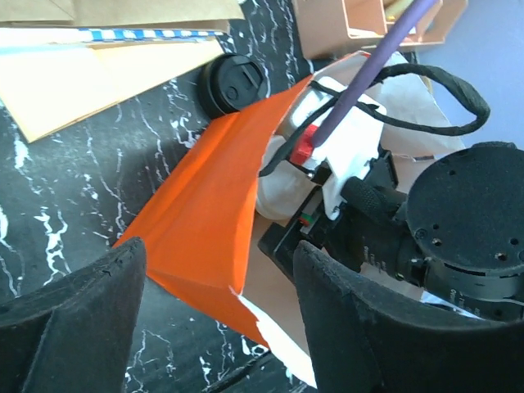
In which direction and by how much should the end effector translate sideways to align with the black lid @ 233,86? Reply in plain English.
Lining my fingers up with the black lid @ 233,86 takes a sideways move of 1.5 centimetres to the right.
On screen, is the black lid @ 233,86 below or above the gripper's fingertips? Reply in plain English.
In the image, the black lid @ 233,86 is above the gripper's fingertips.
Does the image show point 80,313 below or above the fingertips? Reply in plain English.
Point 80,313 appears below the fingertips in the image.
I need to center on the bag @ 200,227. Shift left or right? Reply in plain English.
To center on the bag @ 200,227, the arm must translate left.
